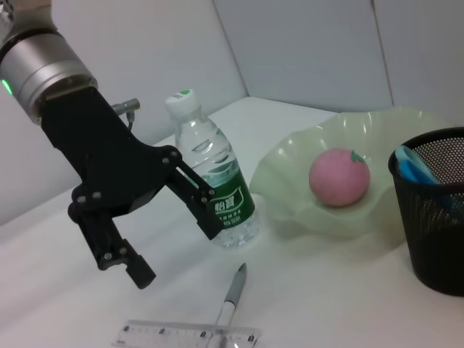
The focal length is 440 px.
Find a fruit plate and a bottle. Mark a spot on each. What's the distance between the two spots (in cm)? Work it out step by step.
Fruit plate: pixel (374, 133), depth ~ 53.3 cm
Bottle: pixel (201, 143), depth ~ 43.9 cm
Gap in the image plane ~ 20.2 cm
Depth gap = 53.3 - 43.9 = 9.4 cm
Straight-line distance = sqrt(gap in the image plane**2 + depth gap**2) = sqrt(20.2**2 + 9.4**2) = 22.3 cm
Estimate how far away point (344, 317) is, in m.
0.35
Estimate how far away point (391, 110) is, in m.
0.52
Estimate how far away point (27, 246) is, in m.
0.68
